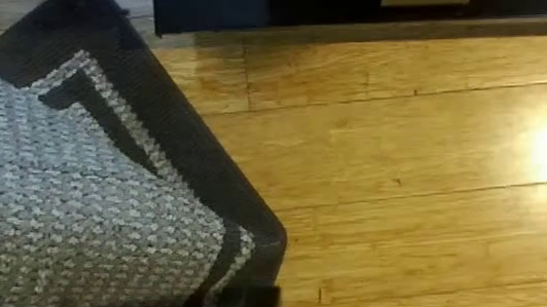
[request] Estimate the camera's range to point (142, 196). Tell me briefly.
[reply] In this image, the depth of point (142, 196) is roughly 94.8 centimetres.
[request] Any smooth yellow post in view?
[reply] no
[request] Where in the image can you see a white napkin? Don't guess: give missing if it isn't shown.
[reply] missing
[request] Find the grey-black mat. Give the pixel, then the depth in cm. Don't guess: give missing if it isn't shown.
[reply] (81, 213), 90.3 centimetres
